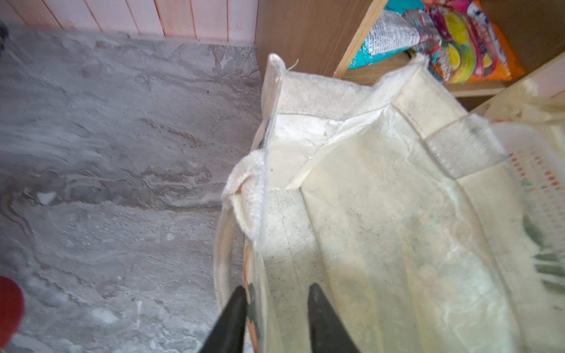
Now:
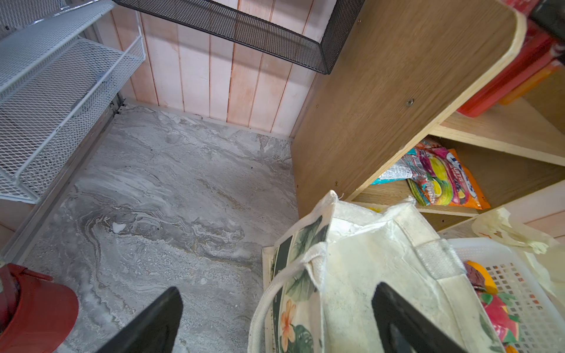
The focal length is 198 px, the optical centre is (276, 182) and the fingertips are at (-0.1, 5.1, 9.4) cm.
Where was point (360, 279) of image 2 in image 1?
[353, 198]
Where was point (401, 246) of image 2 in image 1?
[404, 143]
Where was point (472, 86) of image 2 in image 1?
out of view
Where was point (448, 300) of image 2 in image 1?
[471, 204]
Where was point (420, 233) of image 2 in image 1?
[435, 115]
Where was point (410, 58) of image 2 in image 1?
out of view
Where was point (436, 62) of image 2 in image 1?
out of view
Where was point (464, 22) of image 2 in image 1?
out of view
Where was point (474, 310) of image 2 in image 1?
[515, 210]
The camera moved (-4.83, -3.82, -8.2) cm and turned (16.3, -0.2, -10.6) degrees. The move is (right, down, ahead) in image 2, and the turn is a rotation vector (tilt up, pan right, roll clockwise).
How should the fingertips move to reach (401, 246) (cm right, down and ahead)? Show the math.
Same point in image 1: (404, 143)
Lens distortion: small, but non-square pixels can throw off triangulation
Depth ~ 24.8 cm
Right of the camera ~ 15.7 cm
Down from the camera ~ 7.5 cm
Offset = (right, down, depth) - fingertips = (15.7, 7.5, 24.8) - (-0.1, 5.1, 9.4) = (15.8, 2.4, 15.4) cm
Would closing now pinch that exact spot? no
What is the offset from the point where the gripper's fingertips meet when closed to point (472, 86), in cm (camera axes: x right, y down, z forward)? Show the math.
Same point in image 1: out of view, so can't triangulate
Depth ~ 16.0 cm
Right of the camera ~ 15.8 cm
Down from the camera ~ -7.3 cm
Offset = (right, down, depth) - fingertips = (15.8, -7.3, 16.0) - (-0.1, 5.1, 9.4) = (15.9, -12.4, 6.6) cm
Would closing now pinch that exact spot? no
